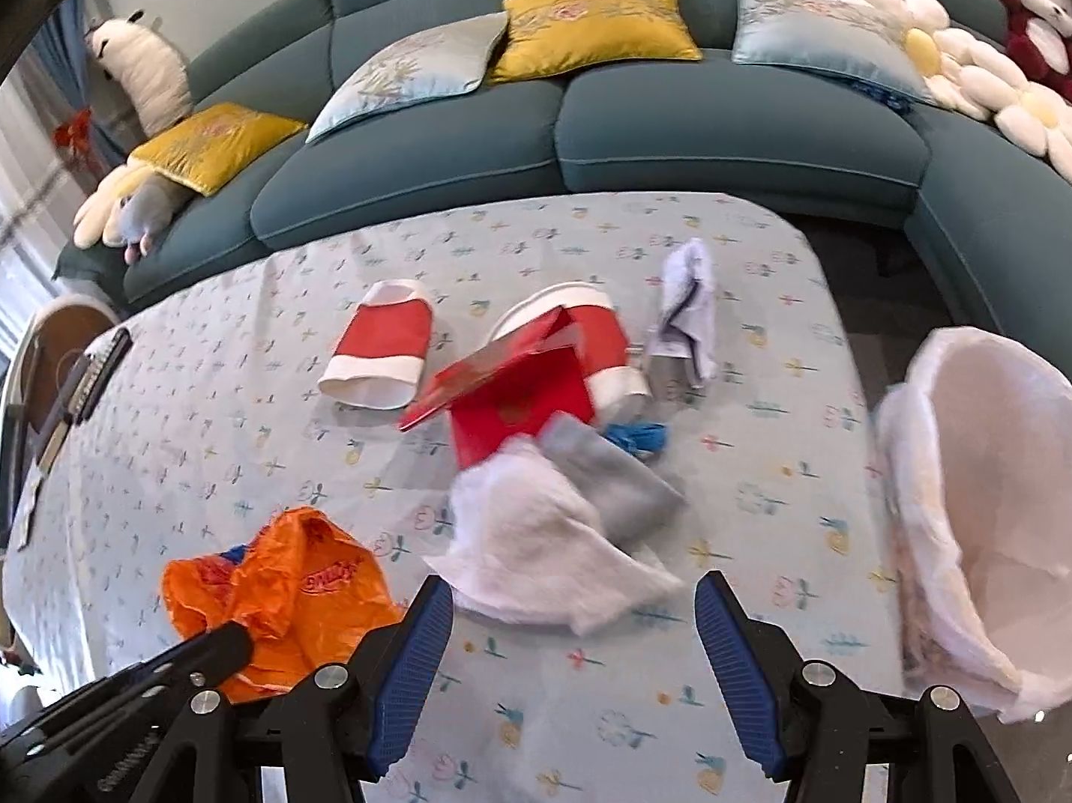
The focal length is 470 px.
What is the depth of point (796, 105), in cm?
54.7
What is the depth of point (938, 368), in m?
0.207
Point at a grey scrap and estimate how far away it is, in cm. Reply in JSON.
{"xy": [617, 482], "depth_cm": 21.1}
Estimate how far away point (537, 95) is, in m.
0.658
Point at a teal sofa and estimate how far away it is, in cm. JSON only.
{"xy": [722, 138], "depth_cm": 59.2}
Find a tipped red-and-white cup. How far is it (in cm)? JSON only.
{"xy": [594, 332], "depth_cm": 24.5}
